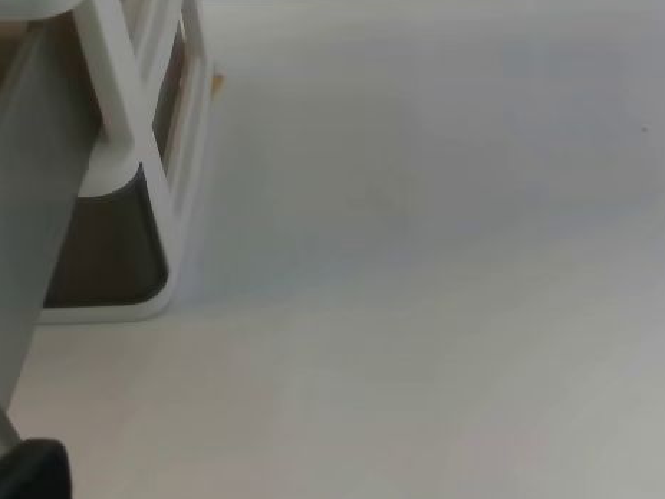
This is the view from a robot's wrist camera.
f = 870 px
1. Which has the larger distance to the camera, the surface at (332, 489) or the surface at (625, 268)?
surface at (625, 268)
2. Work out how far the surface at (55, 482) is from the camera's viewpoint. (Unit: centimeters) Leave out the unit.
11.6
3. Length of the straight line joining the surface at (647, 105) and the surface at (458, 79) in centimeters? Leave out the unit.
12.6
4. Quick one: depth of the surface at (647, 105) in centimeters? Leave out the unit.
58.0
5. How much distance separates the camera from the surface at (458, 79) in centimeters? Leave out the unit.
59.8
6. What distance is the surface at (170, 237) from the camera at in centimeters? Leave out the unit.
47.0
7. Check whether the distance from the camera to the surface at (424, 171) is below 29cm.
nope
8. Could you work out the distance between the surface at (55, 482) and the surface at (332, 489) in centimeters? Leave out the unit.
30.3
